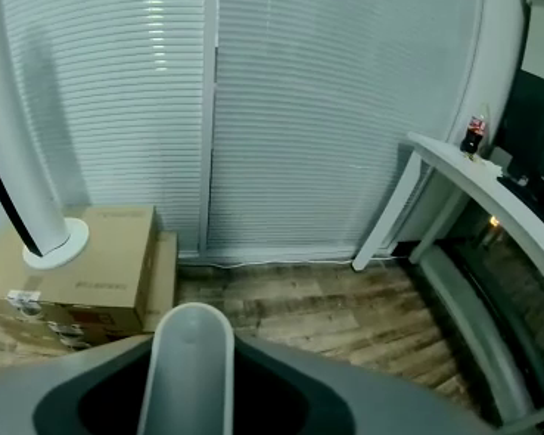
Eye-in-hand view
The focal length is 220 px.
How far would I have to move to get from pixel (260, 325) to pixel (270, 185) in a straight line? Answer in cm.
about 59.0 centimetres
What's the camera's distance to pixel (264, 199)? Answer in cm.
about 97.1 centimetres
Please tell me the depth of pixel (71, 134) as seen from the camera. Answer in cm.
about 53.3 centimetres
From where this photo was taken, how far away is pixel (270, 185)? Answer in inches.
about 36.6 inches
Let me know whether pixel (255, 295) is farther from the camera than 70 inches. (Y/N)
N
